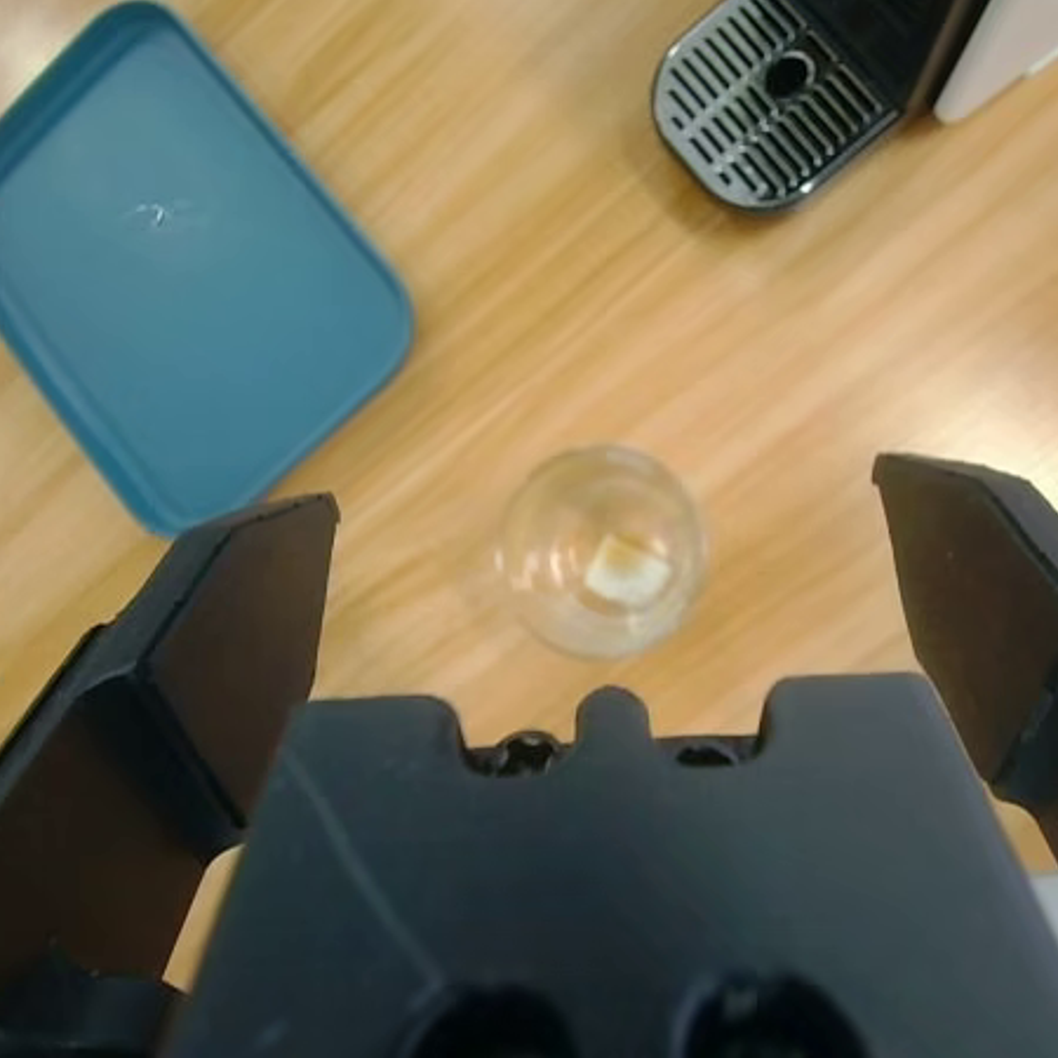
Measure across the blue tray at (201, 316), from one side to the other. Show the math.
True size ~ 16.8 cm
Opposite edges: (33, 375), (297, 160)
Size in pixels = sqrt((297 - 33)**2 + (375 - 160)**2) = 340 px
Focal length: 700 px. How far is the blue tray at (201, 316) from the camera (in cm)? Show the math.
Depth = focal length * true size / size in pixels = 700 * 16.8 / 340 = 34.6 cm
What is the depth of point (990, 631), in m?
0.089
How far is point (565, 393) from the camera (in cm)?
31.3
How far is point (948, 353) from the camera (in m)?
0.294
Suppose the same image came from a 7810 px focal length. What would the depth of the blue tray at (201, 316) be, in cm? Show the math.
Depth = focal length * true size / size in pixels = 7810 * 16.8 / 340 = 385.9 cm
